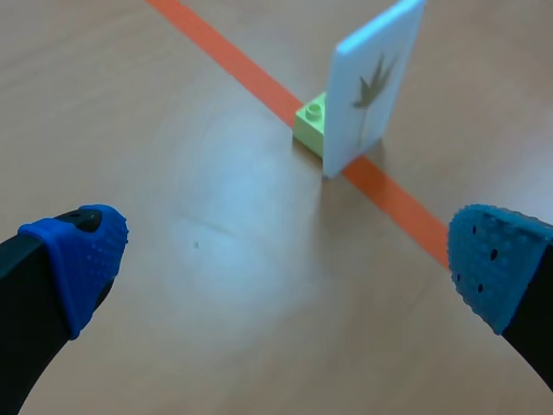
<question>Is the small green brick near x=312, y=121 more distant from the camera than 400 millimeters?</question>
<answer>nope</answer>
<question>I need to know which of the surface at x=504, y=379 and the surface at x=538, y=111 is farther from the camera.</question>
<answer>surface at x=538, y=111</answer>
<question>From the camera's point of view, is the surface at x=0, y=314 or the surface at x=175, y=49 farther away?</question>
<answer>surface at x=175, y=49</answer>
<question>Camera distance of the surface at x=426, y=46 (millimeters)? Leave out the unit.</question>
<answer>307</answer>
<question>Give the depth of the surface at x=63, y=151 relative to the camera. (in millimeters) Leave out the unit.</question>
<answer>242</answer>
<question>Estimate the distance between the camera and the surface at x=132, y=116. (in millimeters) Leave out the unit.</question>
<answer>258</answer>
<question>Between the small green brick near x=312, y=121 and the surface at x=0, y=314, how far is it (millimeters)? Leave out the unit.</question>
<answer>197</answer>
